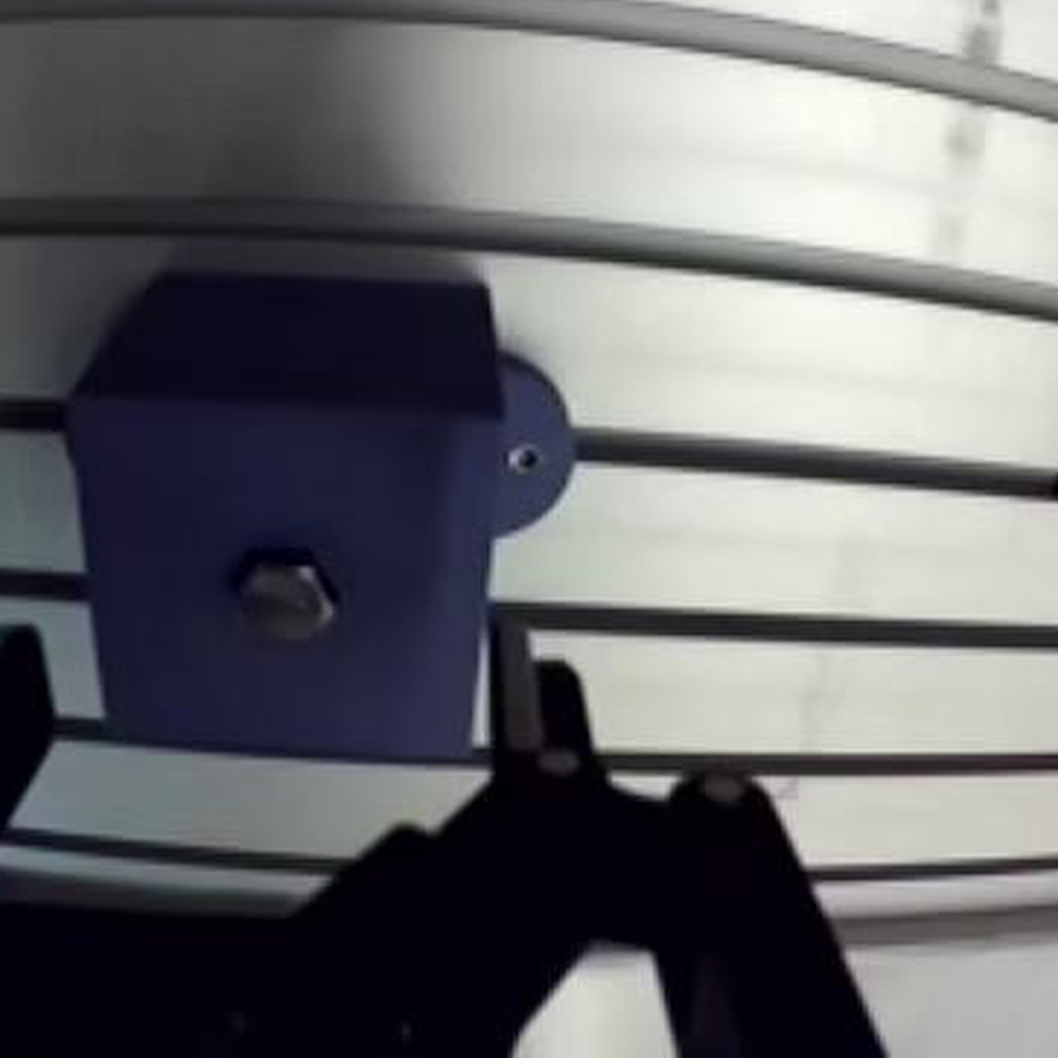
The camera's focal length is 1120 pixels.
Input: Which is narrower when measured in real life, the dark blue block @ (284, 406) or the bolt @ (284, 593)?
Output: the bolt
Input: Which way, up or down in the image, would the dark blue block @ (284, 406) have to slide to end up at the bolt?
Output: down
Input: in this photo, which way does the round flange have to slide to end up at the dark blue block @ (284, 406): right or left?
Output: left
Input: Given that the round flange won't move, must the bolt go left or right to reach it?
Output: right
